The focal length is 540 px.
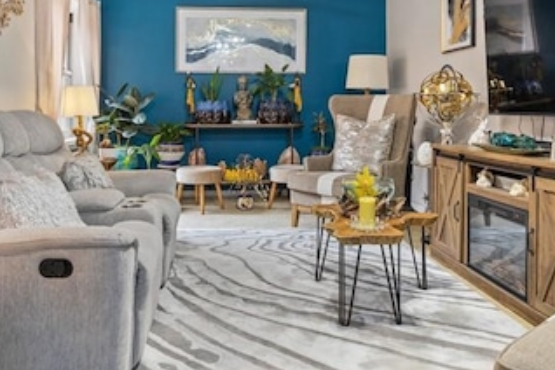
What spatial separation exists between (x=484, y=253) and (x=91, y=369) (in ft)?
7.43

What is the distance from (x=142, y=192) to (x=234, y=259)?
75 centimetres

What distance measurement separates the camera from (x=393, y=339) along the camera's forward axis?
8.06 ft

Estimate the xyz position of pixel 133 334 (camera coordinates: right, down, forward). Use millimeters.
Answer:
(-526, 532, 2012)

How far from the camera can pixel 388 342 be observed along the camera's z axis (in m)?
2.42

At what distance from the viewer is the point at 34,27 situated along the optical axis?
3.77m

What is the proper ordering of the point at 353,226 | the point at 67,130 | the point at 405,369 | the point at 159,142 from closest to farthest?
1. the point at 405,369
2. the point at 353,226
3. the point at 67,130
4. the point at 159,142

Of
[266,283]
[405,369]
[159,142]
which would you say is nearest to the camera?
[405,369]

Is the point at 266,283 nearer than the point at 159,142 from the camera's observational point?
Yes

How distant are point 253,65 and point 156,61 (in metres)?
1.11

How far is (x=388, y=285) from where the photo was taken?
293 centimetres

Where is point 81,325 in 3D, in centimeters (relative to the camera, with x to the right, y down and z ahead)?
(-63, 44, 176)

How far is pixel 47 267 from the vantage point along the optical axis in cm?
172

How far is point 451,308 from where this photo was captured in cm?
286

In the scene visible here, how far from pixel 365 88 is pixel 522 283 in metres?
3.24

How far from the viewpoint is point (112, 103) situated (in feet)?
18.8

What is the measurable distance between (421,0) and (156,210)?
3.77 meters

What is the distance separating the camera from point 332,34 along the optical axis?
6.22 meters

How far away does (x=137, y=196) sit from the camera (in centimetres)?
337

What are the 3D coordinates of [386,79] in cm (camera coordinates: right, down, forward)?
(113, -113, 576)

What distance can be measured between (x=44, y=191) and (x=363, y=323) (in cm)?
153

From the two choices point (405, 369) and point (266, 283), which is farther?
point (266, 283)

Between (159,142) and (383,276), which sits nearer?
(383,276)
